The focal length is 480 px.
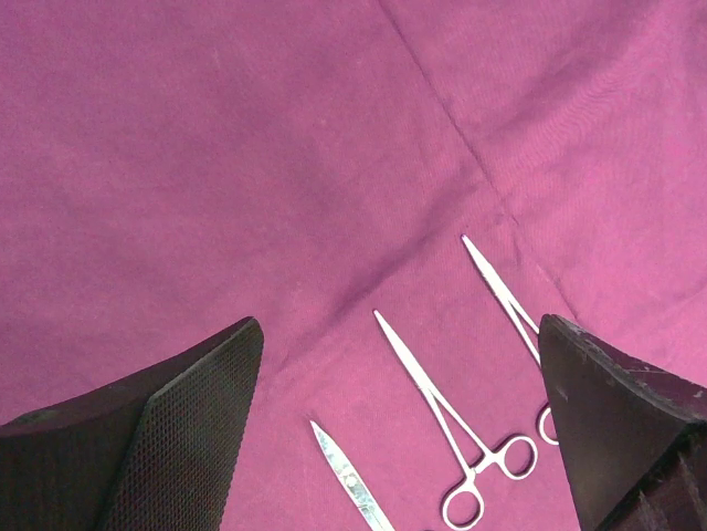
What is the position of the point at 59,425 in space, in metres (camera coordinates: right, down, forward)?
(-0.041, 0.022, 0.070)

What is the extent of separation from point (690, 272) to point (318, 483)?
0.972 feet

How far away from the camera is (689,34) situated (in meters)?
0.301

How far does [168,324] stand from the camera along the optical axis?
240 mm

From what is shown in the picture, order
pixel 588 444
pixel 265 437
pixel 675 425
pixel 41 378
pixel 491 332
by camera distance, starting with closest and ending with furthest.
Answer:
pixel 675 425 → pixel 588 444 → pixel 41 378 → pixel 265 437 → pixel 491 332

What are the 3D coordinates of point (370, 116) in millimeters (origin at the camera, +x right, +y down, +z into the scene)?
(10, -79, 254)

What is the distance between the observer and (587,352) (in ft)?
0.347

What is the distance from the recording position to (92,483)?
0.071 meters

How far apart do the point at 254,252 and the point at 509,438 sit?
199mm

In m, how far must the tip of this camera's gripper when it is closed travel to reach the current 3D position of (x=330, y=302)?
0.114

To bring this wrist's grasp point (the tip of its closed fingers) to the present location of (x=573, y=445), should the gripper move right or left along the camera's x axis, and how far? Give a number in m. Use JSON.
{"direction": "right", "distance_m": 0.040}

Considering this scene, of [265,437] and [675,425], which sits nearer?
[675,425]

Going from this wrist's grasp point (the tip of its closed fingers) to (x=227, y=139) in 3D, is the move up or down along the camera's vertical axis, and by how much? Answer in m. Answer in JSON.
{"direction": "up", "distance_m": 0.080}

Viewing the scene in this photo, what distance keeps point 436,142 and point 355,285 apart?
0.092 metres

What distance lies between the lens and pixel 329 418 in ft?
0.874

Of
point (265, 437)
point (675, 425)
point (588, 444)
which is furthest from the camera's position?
point (265, 437)

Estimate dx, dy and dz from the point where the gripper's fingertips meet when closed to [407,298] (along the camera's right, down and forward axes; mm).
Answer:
(16, -1, 122)

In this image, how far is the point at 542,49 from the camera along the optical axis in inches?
10.80

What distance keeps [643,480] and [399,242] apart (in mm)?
194

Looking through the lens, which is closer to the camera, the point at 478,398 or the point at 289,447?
the point at 289,447

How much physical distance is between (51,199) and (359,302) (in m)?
0.151

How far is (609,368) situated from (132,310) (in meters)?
0.211

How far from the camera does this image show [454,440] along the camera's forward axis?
0.289 metres

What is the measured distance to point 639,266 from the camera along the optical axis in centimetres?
31.2

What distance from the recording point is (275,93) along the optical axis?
24.1cm

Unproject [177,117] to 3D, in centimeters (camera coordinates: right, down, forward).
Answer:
(-8.2, -6.9, 23.1)
